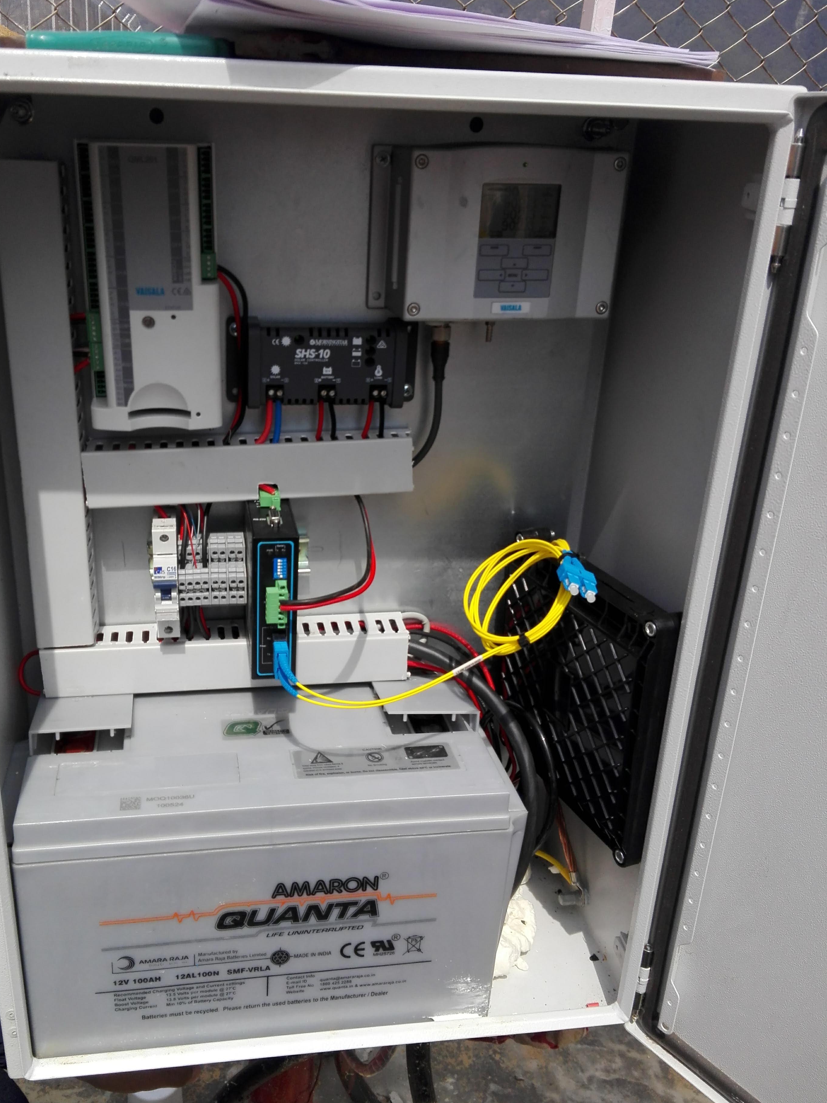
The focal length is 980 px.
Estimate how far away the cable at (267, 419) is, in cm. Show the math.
Edges: (271, 399), (258, 444)
Physical span ≈ 3.7 cm
Span in the image = √((271 - 258)² + (444 - 399)²) = 47 px
Distance from the camera = focal length · physical span / span in the image = 980 · 3.7 / 47 = 77.1 cm
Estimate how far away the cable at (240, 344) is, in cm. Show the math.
Edges: (221, 266), (228, 444)
Physical span ≈ 13.4 cm
Span in the image = √((228 - 221)² + (444 - 266)²) = 178 px
Distance from the camera = focal length · physical span / span in the image = 980 · 13.4 / 178 = 73.8 cm
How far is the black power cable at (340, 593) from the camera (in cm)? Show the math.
Edges: (361, 497), (283, 611)
Physical span ≈ 10.9 cm
Span in the image = √((361 - 283)² + (611 - 497)²) = 138 px
Distance from the camera = focal length · physical span / span in the image = 980 · 10.9 / 138 = 77.4 cm
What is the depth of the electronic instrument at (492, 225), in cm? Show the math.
Edges: (388, 234), (620, 234)
Physical span ≈ 17.1 cm
Span in the image = 620 - 388 = 232 px
Distance from the camera = focal length · physical span / span in the image = 980 · 17.1 / 232 = 72.2 cm
